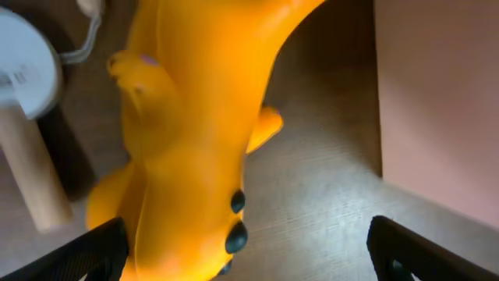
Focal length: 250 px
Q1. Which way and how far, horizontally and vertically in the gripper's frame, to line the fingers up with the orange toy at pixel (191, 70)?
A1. In the gripper's frame, pointing the fingers straight at the orange toy at pixel (191, 70) calls for a shift of 19 millimetres to the left and 56 millimetres up.

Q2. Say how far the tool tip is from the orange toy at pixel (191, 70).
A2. The orange toy at pixel (191, 70) is 61 millimetres away.

